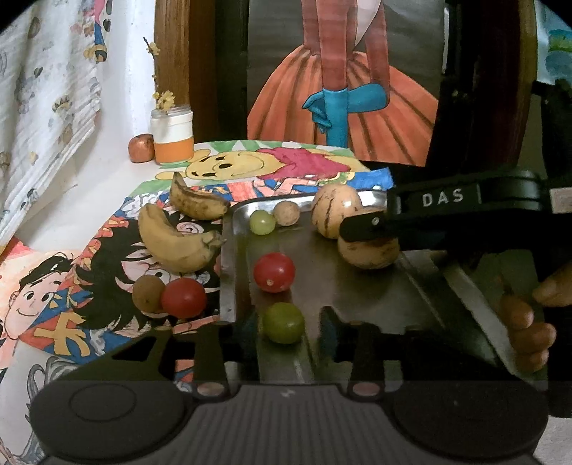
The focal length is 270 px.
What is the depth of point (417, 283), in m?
0.206
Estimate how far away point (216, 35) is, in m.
0.541
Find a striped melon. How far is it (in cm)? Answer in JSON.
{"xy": [334, 202], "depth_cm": 23.2}
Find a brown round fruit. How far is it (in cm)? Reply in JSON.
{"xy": [286, 212], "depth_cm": 26.2}
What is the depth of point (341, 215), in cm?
23.0
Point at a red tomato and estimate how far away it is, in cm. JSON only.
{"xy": [275, 270], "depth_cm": 18.7}
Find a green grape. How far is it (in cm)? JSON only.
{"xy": [263, 223], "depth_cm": 25.6}
